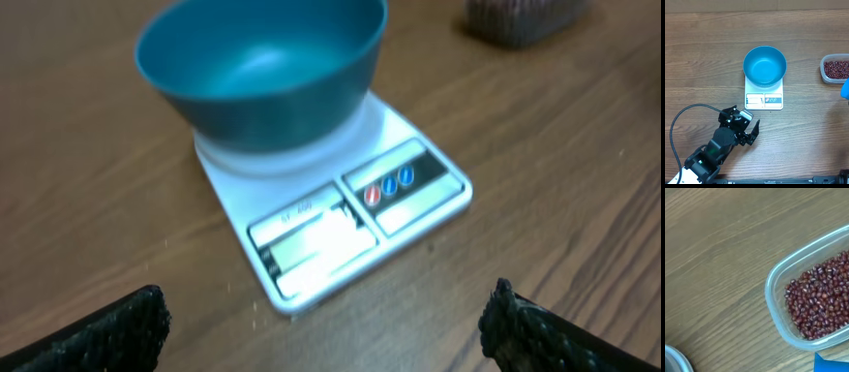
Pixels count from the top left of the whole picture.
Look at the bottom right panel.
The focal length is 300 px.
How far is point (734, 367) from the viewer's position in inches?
16.59

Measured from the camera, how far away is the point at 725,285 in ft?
1.553

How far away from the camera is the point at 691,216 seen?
551 mm

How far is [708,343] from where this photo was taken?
45.2 cm

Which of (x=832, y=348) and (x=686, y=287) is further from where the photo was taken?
(x=686, y=287)

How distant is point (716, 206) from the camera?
53.5cm

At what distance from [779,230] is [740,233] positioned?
67 mm

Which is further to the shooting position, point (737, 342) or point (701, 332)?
point (701, 332)

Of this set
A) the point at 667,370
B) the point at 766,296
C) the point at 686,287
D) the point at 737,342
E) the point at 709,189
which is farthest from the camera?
the point at 709,189

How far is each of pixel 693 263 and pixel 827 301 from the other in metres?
0.251

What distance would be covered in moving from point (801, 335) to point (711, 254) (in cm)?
22.6

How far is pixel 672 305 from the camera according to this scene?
50.2 cm

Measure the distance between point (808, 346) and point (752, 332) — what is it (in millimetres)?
126

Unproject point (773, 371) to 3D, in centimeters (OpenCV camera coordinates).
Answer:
(2.2, 12.2, 39.6)

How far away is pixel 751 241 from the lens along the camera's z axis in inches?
18.96

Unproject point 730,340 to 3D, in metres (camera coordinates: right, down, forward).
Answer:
(-0.035, 0.086, 0.438)

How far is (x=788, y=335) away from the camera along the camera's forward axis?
327 millimetres

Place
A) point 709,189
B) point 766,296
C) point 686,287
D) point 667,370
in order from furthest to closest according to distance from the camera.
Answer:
point 709,189
point 686,287
point 667,370
point 766,296

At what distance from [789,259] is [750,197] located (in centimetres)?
19.8

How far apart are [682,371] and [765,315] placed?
0.132m

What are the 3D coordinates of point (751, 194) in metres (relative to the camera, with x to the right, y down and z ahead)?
(-0.005, -0.140, 0.513)

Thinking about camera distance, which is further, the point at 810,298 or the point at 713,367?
the point at 713,367

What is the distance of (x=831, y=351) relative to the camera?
0.370 meters
